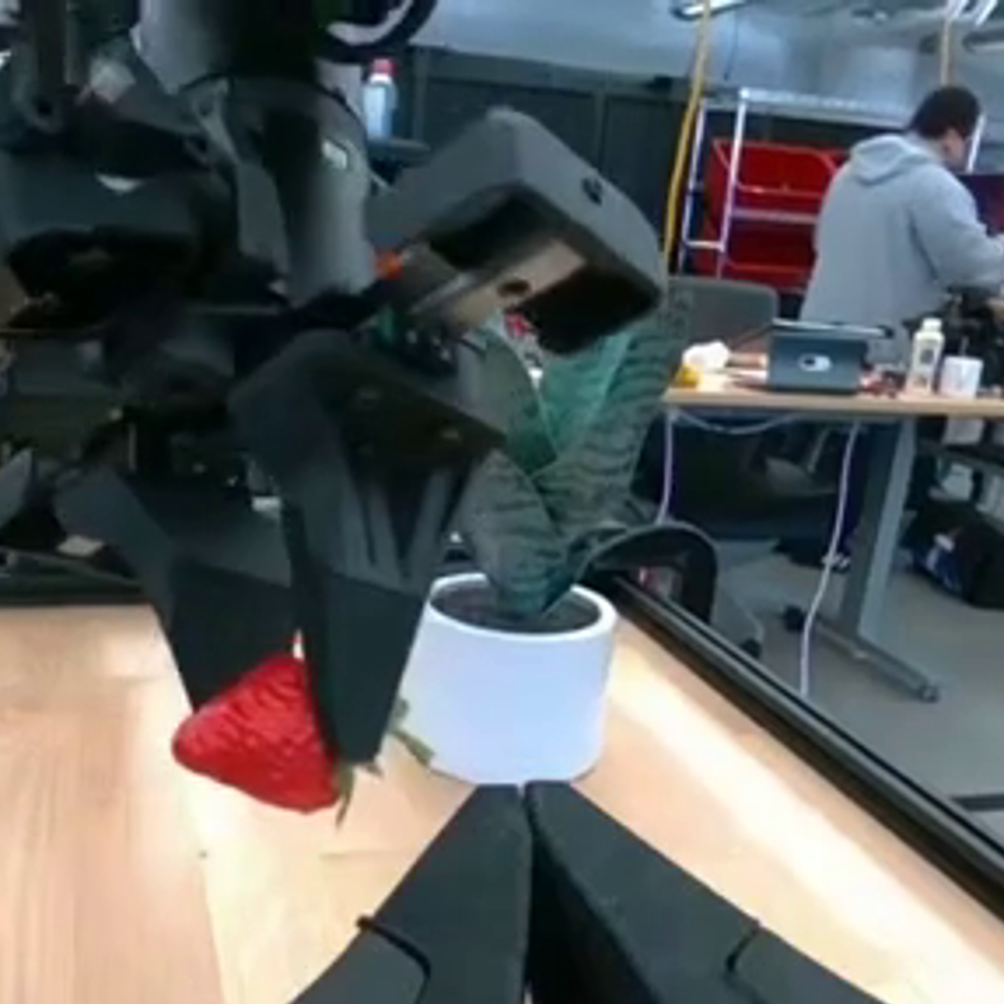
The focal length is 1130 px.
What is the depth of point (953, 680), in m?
2.83
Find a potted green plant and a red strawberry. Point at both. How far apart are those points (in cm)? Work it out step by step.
Potted green plant: pixel (508, 669), depth ≈ 49.5 cm
Red strawberry: pixel (250, 739), depth ≈ 22.9 cm
Gap across the image ≈ 7.6 cm
Depth gap = 49.5 − 22.9 = 26.6 cm
Total distance = √(gap across the image² + depth gap²) = √(7.6² + 26.6²) = 27.7 cm
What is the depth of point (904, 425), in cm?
278.2
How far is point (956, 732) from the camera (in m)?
2.54
